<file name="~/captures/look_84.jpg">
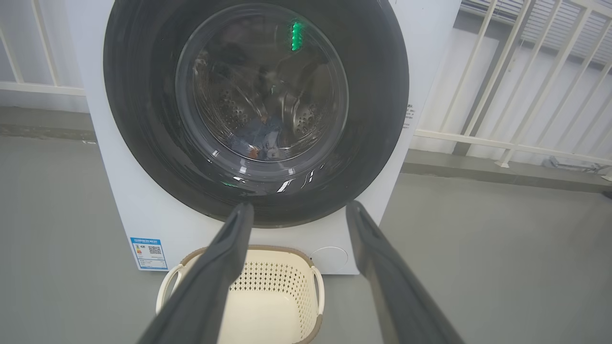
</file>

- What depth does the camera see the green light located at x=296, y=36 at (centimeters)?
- 36.8 cm
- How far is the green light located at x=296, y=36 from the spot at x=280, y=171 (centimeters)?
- 24.8 cm
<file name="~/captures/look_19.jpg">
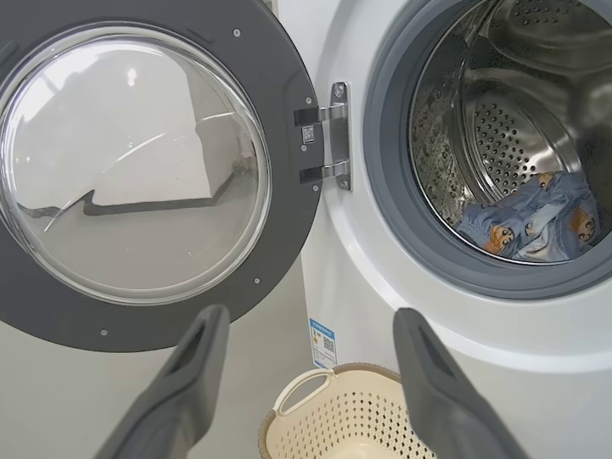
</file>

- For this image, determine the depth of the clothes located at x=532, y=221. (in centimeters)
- 54.4 cm
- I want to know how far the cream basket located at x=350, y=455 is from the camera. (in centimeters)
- 61.2 cm
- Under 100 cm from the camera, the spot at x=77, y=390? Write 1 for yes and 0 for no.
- 1
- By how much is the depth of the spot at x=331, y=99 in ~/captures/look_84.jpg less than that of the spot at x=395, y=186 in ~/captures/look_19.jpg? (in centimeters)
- 12.1 cm
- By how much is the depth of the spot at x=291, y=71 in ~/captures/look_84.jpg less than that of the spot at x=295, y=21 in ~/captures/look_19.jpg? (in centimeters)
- 9.7 cm
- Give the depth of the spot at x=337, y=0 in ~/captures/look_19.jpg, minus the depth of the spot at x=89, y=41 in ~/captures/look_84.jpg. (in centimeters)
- 13.8 cm
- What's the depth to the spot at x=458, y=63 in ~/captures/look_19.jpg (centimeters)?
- 66.2 cm
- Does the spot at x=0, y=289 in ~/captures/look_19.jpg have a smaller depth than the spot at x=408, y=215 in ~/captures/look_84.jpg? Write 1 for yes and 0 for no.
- 1
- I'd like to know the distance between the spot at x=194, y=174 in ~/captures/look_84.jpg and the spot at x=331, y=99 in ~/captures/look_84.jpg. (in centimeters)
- 28.2 cm
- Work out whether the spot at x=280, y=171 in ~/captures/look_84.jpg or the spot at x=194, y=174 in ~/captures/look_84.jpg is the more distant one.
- the spot at x=280, y=171 in ~/captures/look_84.jpg
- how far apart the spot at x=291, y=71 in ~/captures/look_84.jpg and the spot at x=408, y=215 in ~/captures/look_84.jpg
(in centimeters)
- 80.9 cm
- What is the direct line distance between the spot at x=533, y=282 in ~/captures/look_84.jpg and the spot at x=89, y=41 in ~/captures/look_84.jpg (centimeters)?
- 125.8 cm
